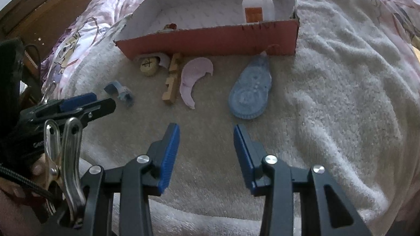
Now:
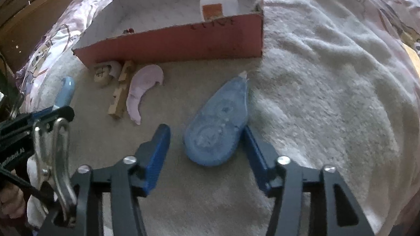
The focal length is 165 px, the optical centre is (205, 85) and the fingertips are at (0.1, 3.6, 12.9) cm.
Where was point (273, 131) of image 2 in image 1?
[306, 114]
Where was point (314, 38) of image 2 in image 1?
[336, 40]
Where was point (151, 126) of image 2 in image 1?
[205, 110]
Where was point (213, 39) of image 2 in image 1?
[258, 39]
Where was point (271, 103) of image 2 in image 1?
[304, 92]
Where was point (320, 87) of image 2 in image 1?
[341, 82]
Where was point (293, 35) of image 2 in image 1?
[319, 37]
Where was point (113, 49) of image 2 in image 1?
[162, 43]
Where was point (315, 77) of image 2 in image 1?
[336, 74]
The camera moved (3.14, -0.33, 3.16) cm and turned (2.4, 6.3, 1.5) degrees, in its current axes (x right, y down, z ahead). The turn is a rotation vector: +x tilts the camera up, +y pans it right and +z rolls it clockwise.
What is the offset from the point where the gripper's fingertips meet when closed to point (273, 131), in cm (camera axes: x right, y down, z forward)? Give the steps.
Match in image 1: (306, 114)
Lens distortion: large, but it has little effect on this depth
With the camera's turn undone = (306, 114) rotated by (-2.4, -6.3, -1.5) degrees = (284, 117)
Disparity in y = 117 − 131 = -14 px
Pixels from centre = 117 − 85 = 32 px
Depth = (focal length × move down − pixels from centre × move ahead) ÷ disparity = (165 × (-0.33) − 32 × 3.16) ÷ (-14) = (-54.45 − 101.12) ÷ (-14) = -155.57 ÷ (-14) = 11.1 cm
Right of the camera ≈ 5.0 cm
Down from the camera ≈ 3.4 cm
Offset = (right, down, depth) − fingertips = (5.0, 3.4, 11.1) − (0.1, 3.6, 12.9) = (4.9, -0.2, -1.8) cm
Is that point where the fingertips would close? maybe
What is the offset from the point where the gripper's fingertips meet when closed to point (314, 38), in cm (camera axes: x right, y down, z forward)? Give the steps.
Match in image 1: (336, 40)
Lens distortion: too large to triangulate
Depth by eye ≈ 16.3 cm
Right of the camera ≈ 13.4 cm
Down from the camera ≈ -5.9 cm
Offset = (right, down, depth) − fingertips = (13.4, -5.9, 16.3) − (0.1, 3.6, 12.9) = (13.3, -9.5, 3.4) cm
Is that point where the fingertips would close? no
